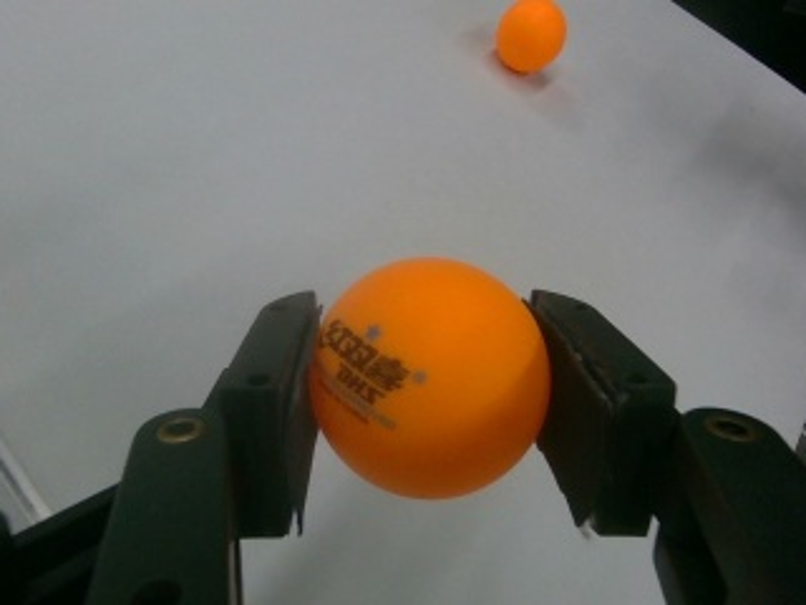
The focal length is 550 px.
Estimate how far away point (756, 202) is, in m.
0.338
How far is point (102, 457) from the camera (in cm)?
15.2
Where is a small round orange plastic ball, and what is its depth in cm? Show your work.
Pixel: (532, 31)
Opposite edges: (497, 36), (565, 36)
Size in pixels = 565 - 497 = 68 px
True size ~ 3.8 cm
Distance from the camera = focal length * true size / size in pixels = 550 * 3.8 / 68 = 30.7 cm
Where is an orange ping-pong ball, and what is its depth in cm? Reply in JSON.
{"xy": [426, 374], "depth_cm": 6.9}
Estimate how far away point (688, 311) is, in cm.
26.4
